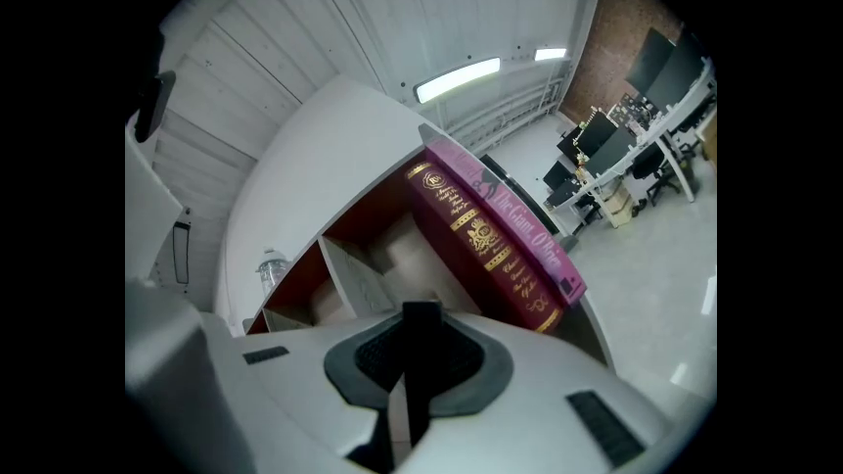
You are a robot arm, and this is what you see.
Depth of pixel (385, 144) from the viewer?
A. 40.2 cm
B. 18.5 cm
A. 40.2 cm
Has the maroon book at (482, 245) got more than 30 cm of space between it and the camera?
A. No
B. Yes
A. No
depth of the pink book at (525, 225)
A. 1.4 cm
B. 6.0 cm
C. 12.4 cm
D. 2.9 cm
C. 12.4 cm
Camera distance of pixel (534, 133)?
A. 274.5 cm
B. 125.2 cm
A. 274.5 cm
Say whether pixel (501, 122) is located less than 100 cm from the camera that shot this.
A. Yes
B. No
B. No
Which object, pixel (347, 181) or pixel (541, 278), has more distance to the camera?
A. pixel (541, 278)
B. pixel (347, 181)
B. pixel (347, 181)
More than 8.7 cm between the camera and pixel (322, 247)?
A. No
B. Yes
B. Yes
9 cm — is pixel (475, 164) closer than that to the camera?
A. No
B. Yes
A. No
